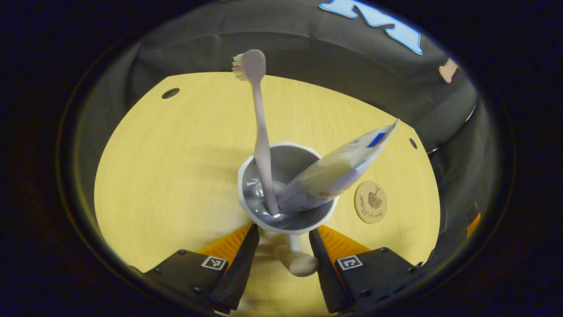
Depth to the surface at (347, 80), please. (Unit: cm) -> ~35.6 centimetres
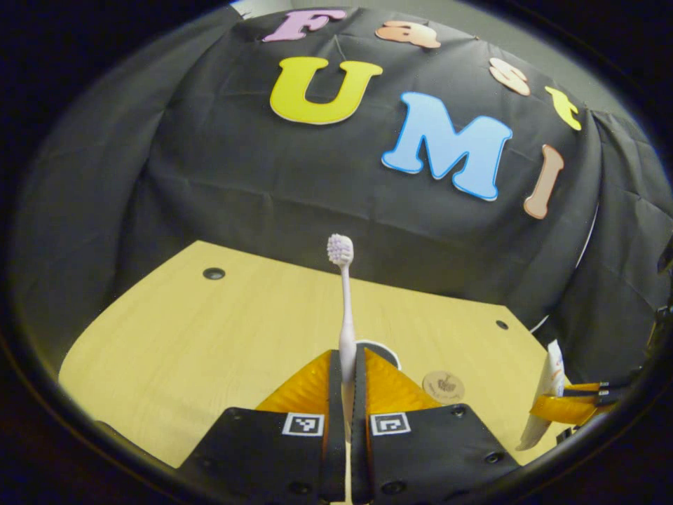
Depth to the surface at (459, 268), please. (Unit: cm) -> ~65.0 centimetres
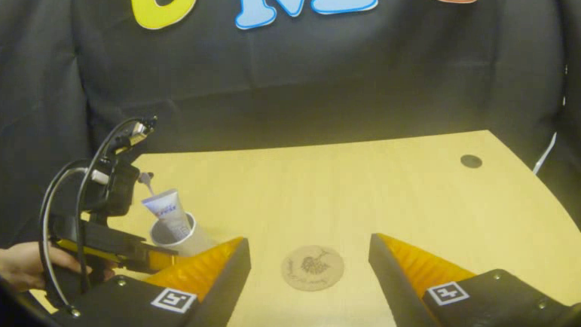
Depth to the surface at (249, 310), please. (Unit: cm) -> ~28.1 centimetres
